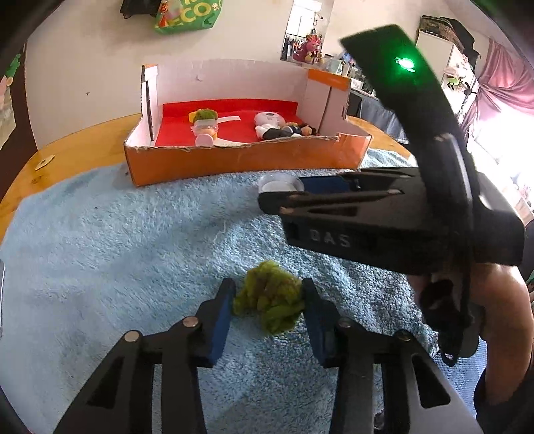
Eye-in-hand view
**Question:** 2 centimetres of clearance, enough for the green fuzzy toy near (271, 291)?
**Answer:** no

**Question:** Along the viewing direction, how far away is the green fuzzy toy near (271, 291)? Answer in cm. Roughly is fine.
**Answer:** 10 centimetres

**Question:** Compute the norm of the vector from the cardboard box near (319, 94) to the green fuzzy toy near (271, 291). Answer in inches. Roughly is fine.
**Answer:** 13 inches

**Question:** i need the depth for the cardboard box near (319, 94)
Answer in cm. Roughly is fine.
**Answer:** 29 centimetres

